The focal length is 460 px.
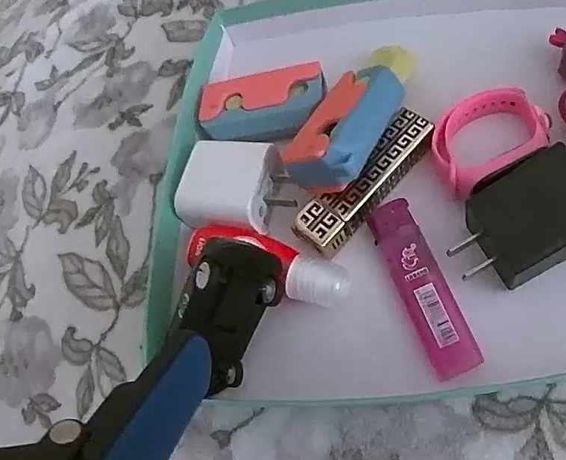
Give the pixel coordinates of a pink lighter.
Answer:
[427, 293]

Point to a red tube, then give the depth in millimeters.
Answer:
(284, 255), 196 millimeters

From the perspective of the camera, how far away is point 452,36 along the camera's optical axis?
245 millimetres

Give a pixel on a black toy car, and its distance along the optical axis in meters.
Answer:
(225, 293), 0.172 meters

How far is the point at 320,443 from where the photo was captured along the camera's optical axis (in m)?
0.18

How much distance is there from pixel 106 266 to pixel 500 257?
206mm

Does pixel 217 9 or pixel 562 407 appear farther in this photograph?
pixel 217 9

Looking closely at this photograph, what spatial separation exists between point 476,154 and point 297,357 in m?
0.13

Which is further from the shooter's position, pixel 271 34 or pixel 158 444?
pixel 271 34

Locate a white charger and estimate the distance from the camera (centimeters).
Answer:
(221, 188), 21.0 centimeters

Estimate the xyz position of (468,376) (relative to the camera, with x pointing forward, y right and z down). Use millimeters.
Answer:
(167, 71, 60)

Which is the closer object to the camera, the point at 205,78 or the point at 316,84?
the point at 316,84

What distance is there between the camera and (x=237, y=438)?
189 millimetres

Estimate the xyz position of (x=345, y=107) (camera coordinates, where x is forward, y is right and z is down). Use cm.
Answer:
(20.0, 2.7, -5.4)

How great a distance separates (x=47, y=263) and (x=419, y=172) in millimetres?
230

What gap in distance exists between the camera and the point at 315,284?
0.614ft

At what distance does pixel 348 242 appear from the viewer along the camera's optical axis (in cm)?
20.8

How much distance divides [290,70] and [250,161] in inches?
2.52

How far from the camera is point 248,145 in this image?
21.8 centimetres

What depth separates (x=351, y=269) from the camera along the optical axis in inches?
7.99

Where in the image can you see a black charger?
(540, 214)

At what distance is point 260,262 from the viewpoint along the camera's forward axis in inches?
6.93

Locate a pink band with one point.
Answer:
(491, 136)
